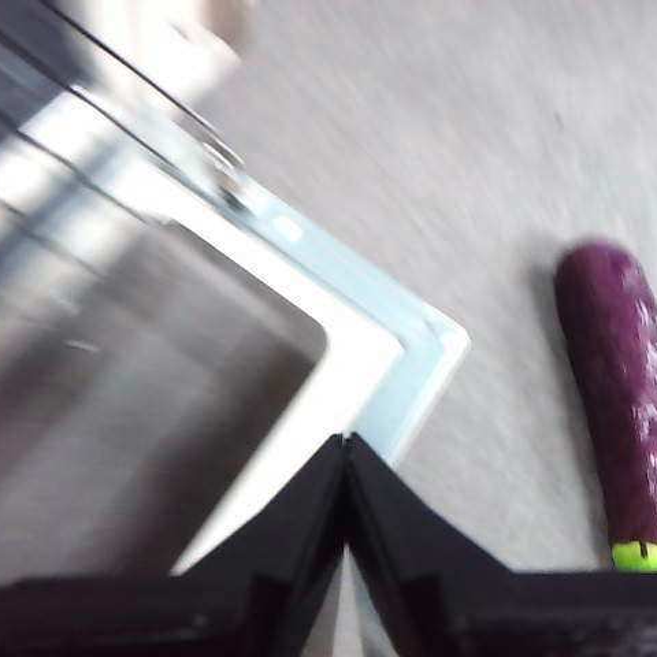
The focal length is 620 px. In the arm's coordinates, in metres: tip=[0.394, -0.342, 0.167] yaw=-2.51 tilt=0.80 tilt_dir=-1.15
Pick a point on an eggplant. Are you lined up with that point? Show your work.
Eggplant: pixel (605, 304)
Where the gripper would land if lowered vertically: (273, 546)
Gap right in the image ≈ 0.150 m
Gap up in the image ≈ 0.106 m
Image right, in the arm's axes = (cos(yaw), sin(yaw)) = (cos(-2.51), sin(-2.51)) = (-0.807, -0.590)
Image up, in the arm's axes = (-sin(yaw), cos(yaw)) = (0.590, -0.807)
Move = gap right × image right + gap up × image up = 0.150 × (-0.807, -0.590) + 0.106 × (0.590, -0.807) = (-0.059, -0.174) m
Goal = tip + move = (0.394, -0.342) + (-0.059, -0.174) = (0.335, -0.516) m
Length of the move = √((-0.059)² + (-0.174)²) = 0.184 m
Lined up (within 0.02 m)? 0.184 ≥ 0.02, so no
